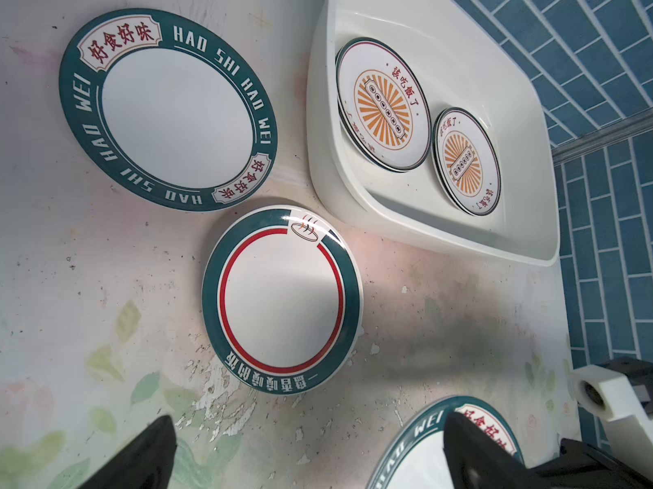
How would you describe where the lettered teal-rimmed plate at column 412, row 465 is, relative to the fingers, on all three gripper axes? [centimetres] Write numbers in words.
seven centimetres to the right, then eleven centimetres down, then five centimetres forward
